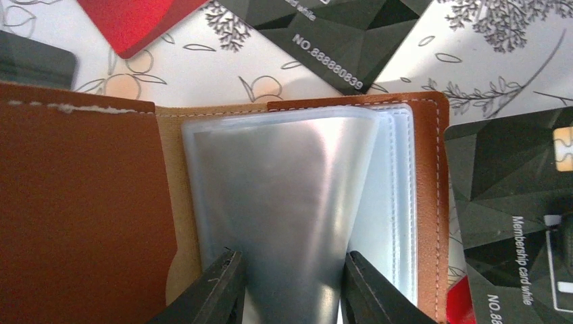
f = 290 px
> In a pixel editor, which arrow, right or left, would you hold to drag a marker placed on the black VIP credit card at x=340, y=35 over to the thin black credit card at x=36, y=64?
Left
> If we keep only the pixel columns to the left of the thin black credit card at x=36, y=64's center, is the black VIP credit card at x=340, y=35's center kept?
No
